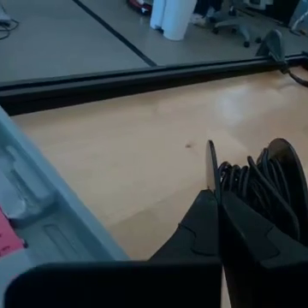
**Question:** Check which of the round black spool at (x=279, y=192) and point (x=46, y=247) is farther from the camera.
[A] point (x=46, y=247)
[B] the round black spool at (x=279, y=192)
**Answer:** [A] point (x=46, y=247)

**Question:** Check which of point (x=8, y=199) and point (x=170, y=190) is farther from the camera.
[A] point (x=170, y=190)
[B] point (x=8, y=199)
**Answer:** [A] point (x=170, y=190)

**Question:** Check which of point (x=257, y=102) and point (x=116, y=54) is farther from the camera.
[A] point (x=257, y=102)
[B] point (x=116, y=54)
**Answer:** [B] point (x=116, y=54)

